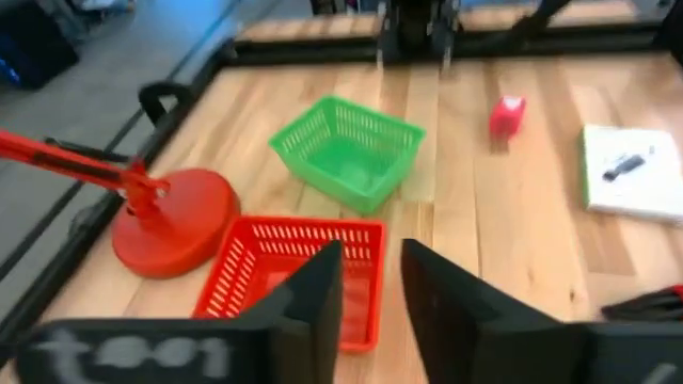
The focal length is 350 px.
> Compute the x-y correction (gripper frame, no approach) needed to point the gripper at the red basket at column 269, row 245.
You'd move 9.0 centimetres to the left and 11.9 centimetres down.
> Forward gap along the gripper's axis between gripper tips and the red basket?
The red basket is 22.7 centimetres ahead.
